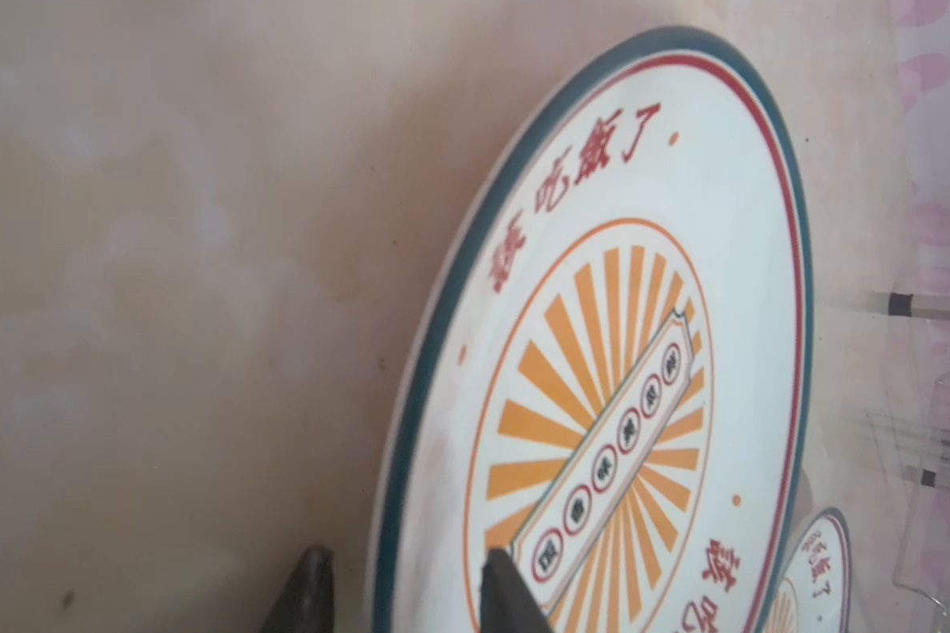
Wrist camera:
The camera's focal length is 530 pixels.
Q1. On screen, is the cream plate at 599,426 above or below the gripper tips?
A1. above

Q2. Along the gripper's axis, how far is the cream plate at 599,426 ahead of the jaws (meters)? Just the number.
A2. 0.044

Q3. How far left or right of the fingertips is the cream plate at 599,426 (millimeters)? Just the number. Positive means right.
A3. 52

